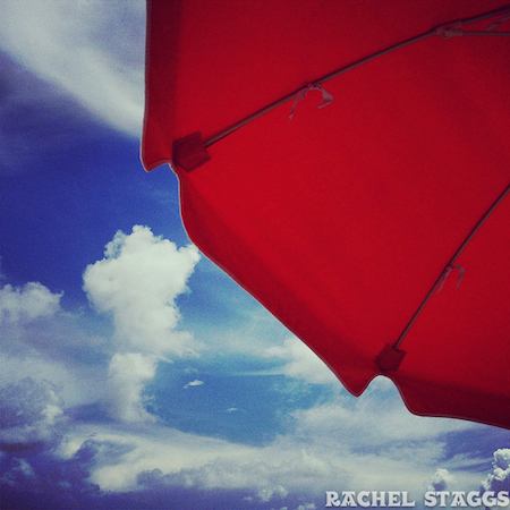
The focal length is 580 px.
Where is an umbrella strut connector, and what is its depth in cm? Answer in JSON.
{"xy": [390, 358], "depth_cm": 117.1}
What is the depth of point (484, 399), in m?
1.159
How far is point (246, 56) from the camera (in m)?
0.958
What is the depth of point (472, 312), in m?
1.181
